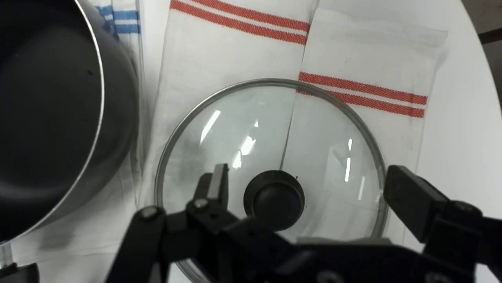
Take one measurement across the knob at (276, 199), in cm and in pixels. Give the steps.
Physical size ~ 5.8 cm
Endpoints: (248, 183), (301, 214)
Apparent size = sqrt((301 - 248)**2 + (214 - 183)**2) = 61 px
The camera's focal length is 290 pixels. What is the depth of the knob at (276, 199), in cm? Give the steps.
Depth = focal length * physical size / apparent size = 290 * 5.8 / 61 = 27.6 cm
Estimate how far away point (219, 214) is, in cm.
10.9
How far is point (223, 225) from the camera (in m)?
0.101
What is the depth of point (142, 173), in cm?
31.1
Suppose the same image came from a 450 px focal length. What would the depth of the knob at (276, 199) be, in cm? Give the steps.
Depth = focal length * physical size / apparent size = 450 * 5.8 / 61 = 42.8 cm
